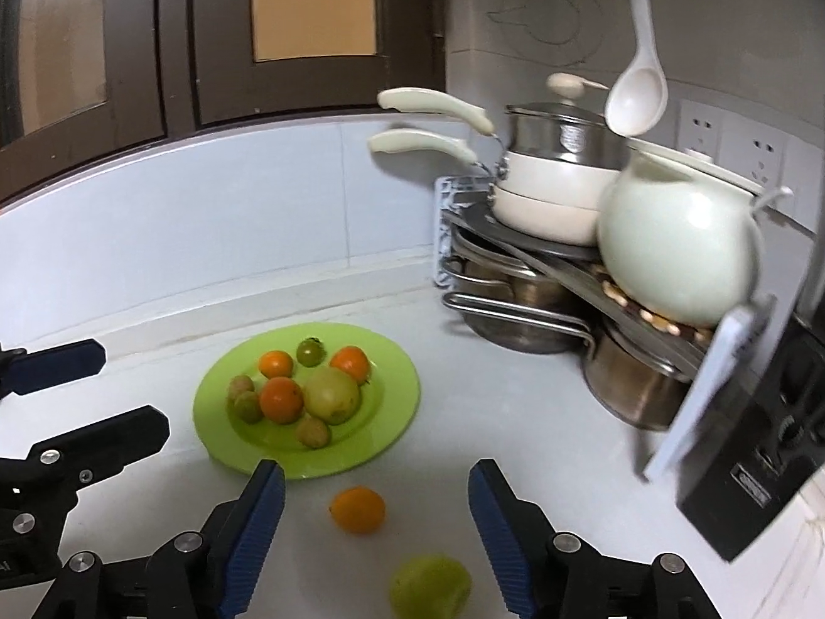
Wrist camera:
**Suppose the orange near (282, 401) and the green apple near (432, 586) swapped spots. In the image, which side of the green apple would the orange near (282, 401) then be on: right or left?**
right

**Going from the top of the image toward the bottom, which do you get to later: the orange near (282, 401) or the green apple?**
the green apple

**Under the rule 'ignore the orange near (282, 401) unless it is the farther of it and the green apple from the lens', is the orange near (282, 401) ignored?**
no

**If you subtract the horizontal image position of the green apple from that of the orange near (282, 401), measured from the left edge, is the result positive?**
no

